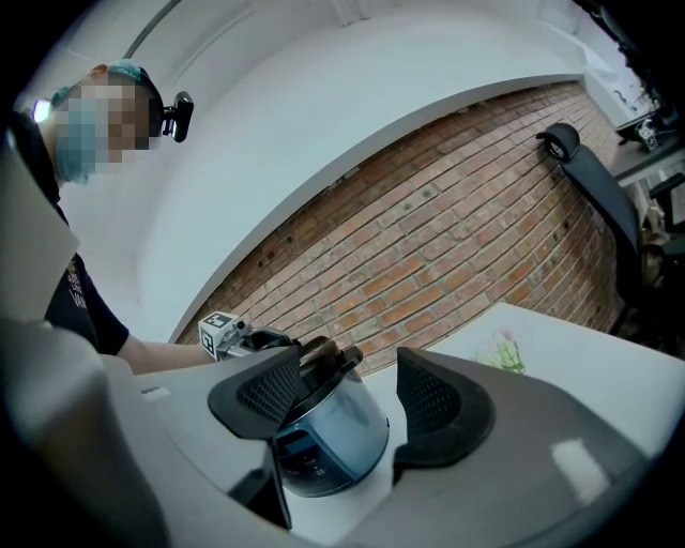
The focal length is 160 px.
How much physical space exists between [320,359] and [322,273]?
39.5cm

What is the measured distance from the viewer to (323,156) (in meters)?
0.46

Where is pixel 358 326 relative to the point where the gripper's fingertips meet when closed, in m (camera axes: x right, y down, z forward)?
(0.056, 0.150, 0.455)

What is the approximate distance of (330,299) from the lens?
59.7 centimetres

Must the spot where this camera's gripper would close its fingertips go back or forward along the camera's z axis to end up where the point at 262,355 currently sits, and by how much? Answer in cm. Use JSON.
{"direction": "back", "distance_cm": 3.5}

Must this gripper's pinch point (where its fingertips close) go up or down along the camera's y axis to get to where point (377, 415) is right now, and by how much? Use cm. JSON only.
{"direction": "down", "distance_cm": 21.2}

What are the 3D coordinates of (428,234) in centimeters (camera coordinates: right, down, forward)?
(28.0, -11.9, 49.7)

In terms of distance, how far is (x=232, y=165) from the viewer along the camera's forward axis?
1.935 ft

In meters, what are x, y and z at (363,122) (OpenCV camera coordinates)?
(0.062, -0.490, 0.422)

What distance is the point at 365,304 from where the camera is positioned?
55.6 centimetres

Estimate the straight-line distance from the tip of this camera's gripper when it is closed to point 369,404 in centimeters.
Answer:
23.8

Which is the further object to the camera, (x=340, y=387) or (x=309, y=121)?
(x=309, y=121)

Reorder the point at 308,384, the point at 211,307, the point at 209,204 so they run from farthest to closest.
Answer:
the point at 211,307, the point at 209,204, the point at 308,384

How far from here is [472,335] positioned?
41.8 centimetres

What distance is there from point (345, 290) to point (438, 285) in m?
0.32

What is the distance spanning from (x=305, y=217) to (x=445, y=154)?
1.989 ft

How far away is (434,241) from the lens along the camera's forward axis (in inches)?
19.35

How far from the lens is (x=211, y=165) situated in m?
0.65

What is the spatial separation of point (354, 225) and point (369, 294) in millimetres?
255

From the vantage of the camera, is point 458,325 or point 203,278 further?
point 203,278

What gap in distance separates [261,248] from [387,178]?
621 millimetres

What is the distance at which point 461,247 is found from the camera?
1.516 feet

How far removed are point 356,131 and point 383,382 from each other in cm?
85.3

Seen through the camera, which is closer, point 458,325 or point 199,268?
point 458,325

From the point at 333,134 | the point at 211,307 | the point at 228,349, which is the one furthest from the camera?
the point at 211,307

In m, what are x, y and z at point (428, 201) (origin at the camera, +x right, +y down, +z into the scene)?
(0.290, -0.238, 0.497)

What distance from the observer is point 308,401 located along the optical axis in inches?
7.24
